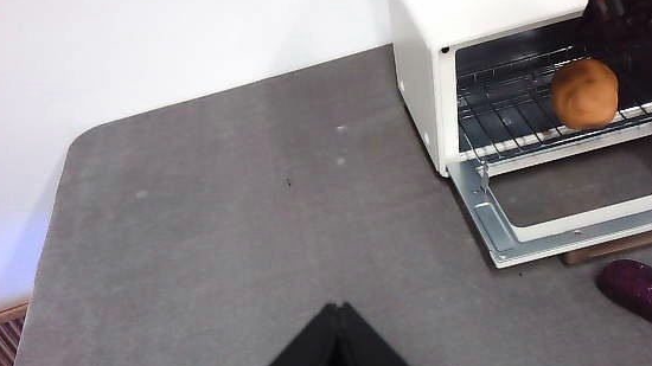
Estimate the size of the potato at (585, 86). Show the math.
Actual size ~ 7.5 cm
Edge pixels: (585, 58), (585, 129)
Size in the image = 129 - 58 = 71 px
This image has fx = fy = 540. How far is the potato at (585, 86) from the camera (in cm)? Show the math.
Depth = focal length * actual size / size in the image = 540 * 7.5 / 71 = 57.0 cm
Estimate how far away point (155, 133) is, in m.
0.861
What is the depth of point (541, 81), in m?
0.709
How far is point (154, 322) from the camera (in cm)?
60.1
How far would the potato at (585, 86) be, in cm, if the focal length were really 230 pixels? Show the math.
Depth = focal length * actual size / size in the image = 230 * 7.5 / 71 = 24.3 cm
